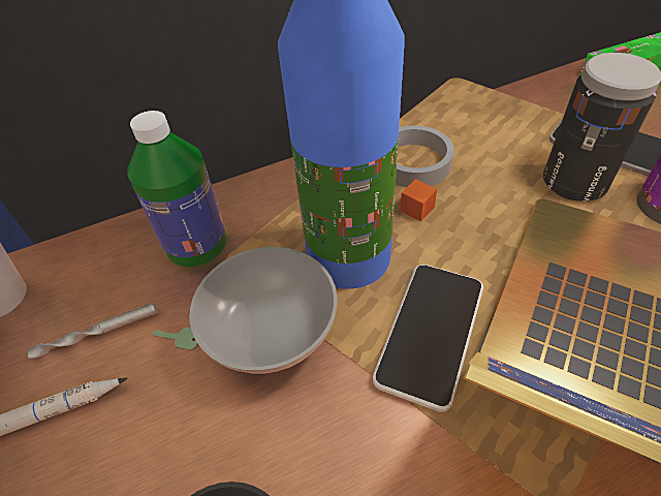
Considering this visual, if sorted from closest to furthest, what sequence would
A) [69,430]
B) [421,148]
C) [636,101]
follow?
[69,430], [636,101], [421,148]

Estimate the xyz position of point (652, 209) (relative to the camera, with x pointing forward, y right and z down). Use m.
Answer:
(0.513, 0.344, -0.041)

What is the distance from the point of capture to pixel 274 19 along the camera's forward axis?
31.17 inches

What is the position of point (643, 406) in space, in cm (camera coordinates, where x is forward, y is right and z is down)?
(37.5, 24.5, 12.4)

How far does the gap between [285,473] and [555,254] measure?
326mm

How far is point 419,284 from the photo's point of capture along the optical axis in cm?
46.8

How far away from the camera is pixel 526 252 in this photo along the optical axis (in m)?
0.48

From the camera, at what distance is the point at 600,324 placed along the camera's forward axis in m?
0.42

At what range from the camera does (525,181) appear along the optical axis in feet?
1.87

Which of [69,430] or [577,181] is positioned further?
[577,181]

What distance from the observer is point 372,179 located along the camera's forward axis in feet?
1.24

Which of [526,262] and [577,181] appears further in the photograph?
[577,181]

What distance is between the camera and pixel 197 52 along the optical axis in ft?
2.54

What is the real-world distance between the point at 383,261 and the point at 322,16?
0.24 m

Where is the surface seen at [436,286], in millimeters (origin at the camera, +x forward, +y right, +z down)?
(465, 103, 38)

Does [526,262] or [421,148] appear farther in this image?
[421,148]

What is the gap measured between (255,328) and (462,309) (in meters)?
0.19

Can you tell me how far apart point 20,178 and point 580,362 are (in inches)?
33.01

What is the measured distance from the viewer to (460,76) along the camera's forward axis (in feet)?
3.48

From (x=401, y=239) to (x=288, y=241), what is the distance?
0.12 meters

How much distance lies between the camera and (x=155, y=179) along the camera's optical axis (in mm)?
426

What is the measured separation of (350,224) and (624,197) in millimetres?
343

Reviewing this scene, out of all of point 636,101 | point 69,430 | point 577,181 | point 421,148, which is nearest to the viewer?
point 69,430
